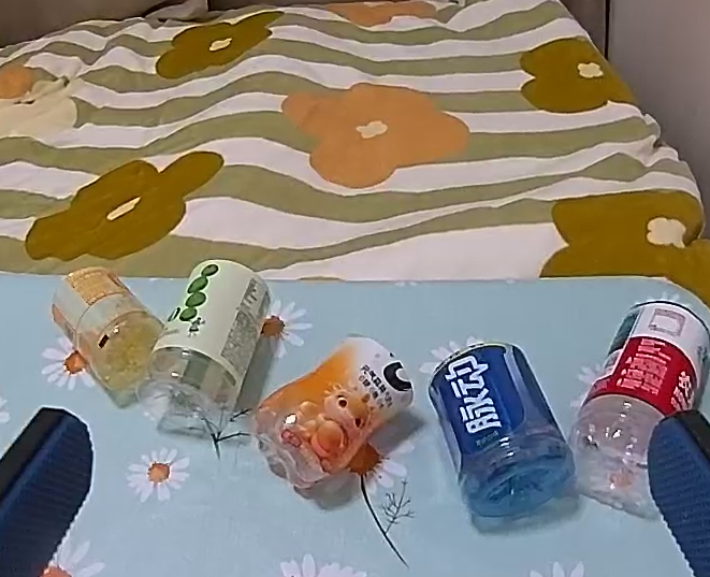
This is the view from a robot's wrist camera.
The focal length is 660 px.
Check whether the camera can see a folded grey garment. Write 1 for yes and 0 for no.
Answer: 0
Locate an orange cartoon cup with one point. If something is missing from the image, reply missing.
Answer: (338, 406)
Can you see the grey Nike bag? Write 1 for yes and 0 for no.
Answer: 0
